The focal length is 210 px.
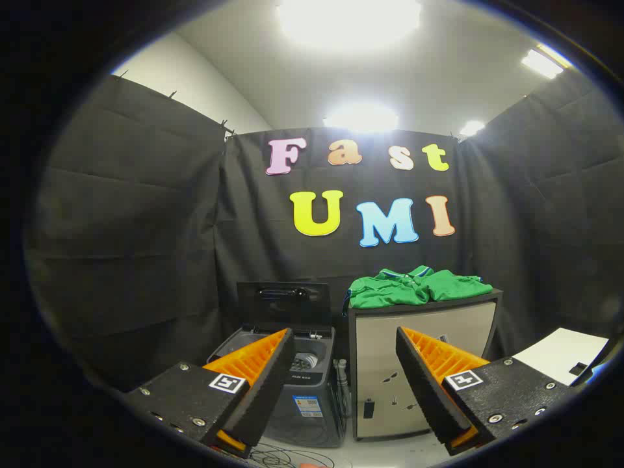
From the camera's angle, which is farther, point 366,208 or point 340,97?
point 340,97

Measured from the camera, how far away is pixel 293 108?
2.223 metres

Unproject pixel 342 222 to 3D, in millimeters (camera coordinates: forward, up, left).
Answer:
(1257, 78, -182)

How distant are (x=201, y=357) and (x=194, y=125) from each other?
4.810 feet

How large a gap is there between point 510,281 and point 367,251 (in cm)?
89.5

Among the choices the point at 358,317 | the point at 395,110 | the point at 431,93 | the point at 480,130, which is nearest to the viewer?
the point at 358,317

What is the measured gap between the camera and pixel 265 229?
124.0 centimetres

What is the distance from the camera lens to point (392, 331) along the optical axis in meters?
0.381

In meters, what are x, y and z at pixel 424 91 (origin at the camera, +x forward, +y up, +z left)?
(1.666, 1.960, -1.189)

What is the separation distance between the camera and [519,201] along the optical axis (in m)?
0.752

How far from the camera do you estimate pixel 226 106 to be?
1435 millimetres

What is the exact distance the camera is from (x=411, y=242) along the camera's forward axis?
115.8 cm

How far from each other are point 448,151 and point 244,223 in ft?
5.097

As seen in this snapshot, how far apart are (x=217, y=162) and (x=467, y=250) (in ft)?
5.653

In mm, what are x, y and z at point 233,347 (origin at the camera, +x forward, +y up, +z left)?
(604, -438, 292)

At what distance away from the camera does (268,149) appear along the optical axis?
1.322 metres

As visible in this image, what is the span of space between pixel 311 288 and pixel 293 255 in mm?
511

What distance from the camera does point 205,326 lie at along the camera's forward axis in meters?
0.937

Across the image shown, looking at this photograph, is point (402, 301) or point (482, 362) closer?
point (482, 362)

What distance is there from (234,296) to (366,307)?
94.7cm

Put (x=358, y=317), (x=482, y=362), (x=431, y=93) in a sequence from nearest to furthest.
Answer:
(x=482, y=362) < (x=358, y=317) < (x=431, y=93)

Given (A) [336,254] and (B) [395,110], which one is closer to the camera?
(A) [336,254]

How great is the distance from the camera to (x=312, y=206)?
128.9cm
